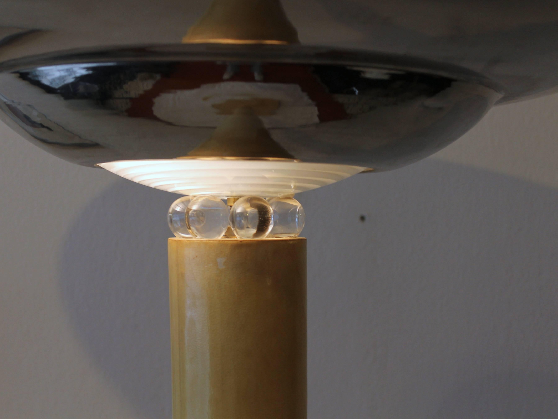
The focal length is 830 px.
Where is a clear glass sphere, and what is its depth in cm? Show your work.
Position in the image: (251, 218)
Edges: (247, 238), (255, 196)
Size in pixels = sqrt((255 - 247)^2 + (238 - 196)^2) = 43 px
True size: about 3.0 cm
Depth = focal length * true size / size in pixels = 830 * 3.0 / 43 = 57.9 cm
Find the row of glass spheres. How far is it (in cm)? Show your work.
Position in the image: (236, 218)
Edges: (168, 218), (304, 218)
Size in pixels = 304 - 168 = 136 px
True size: about 9.7 cm
Depth = focal length * true size / size in pixels = 830 * 9.7 / 136 = 59.2 cm
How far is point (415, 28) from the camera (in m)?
0.400
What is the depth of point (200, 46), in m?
0.400
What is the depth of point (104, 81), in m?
0.423
